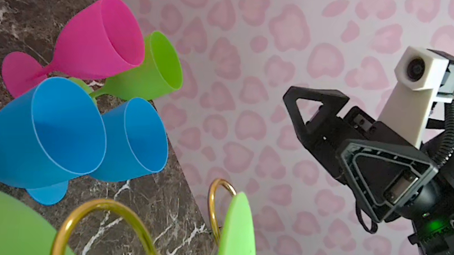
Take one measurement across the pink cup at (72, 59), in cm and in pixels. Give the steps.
Physical size ≈ 18.6 cm
Edge pixels: (12, 95), (137, 21)
Size in pixels = √((137 - 12)² + (95 - 21)²) = 145 px
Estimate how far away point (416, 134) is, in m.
0.349
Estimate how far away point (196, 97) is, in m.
0.867
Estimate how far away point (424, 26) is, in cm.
70.3
